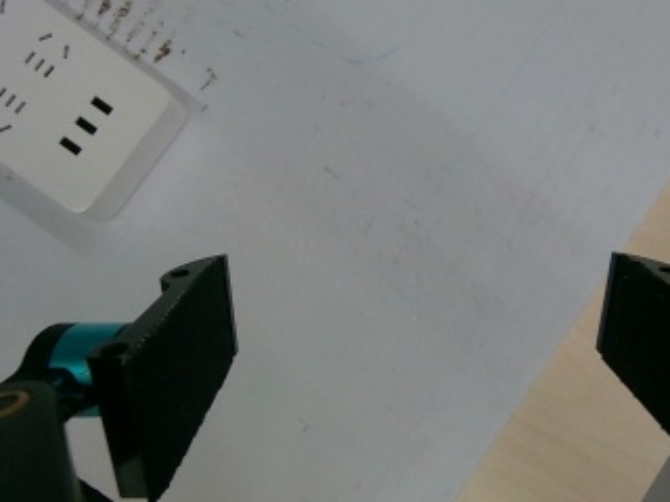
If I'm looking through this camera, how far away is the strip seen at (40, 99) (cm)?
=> 25.8 cm
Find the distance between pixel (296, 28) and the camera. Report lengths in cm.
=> 28.7 cm
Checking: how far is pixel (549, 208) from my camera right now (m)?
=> 0.274 m
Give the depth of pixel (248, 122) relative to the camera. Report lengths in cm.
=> 28.4 cm
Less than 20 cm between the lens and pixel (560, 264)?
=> no
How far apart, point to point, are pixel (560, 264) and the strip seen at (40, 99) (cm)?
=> 31.3 cm
